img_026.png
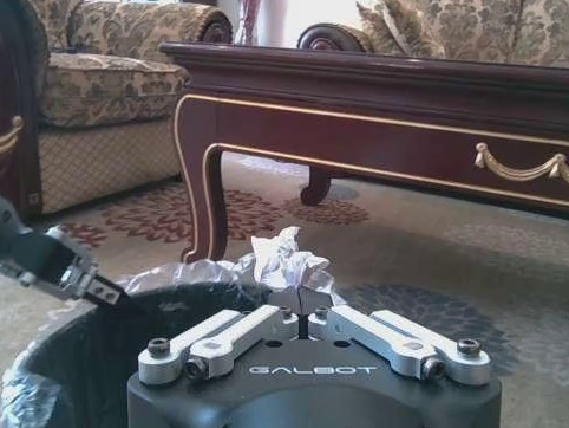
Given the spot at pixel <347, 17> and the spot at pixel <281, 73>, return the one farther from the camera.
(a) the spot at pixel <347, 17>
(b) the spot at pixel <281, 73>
a

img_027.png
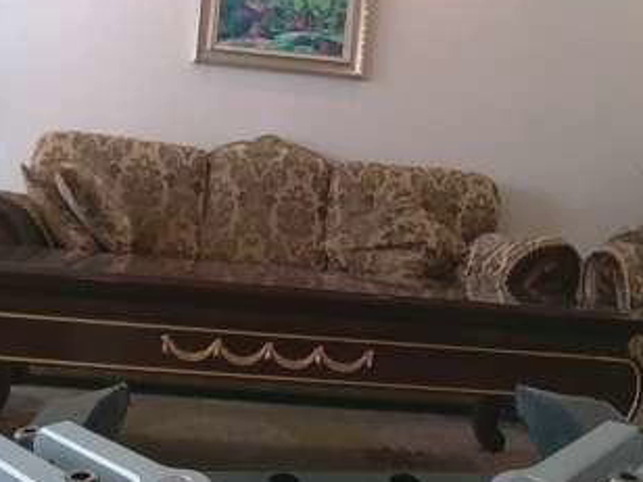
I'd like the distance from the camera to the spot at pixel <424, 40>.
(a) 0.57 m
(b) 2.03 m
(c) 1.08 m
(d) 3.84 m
d

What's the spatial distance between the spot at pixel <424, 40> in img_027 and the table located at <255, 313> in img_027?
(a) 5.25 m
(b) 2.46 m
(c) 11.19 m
b

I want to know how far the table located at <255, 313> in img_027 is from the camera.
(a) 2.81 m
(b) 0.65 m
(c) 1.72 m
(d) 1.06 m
c

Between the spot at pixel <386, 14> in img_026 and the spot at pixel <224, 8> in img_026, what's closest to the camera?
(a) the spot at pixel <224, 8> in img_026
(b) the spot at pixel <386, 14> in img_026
b

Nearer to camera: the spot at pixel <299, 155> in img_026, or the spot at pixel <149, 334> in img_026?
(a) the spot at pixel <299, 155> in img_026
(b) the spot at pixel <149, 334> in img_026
b

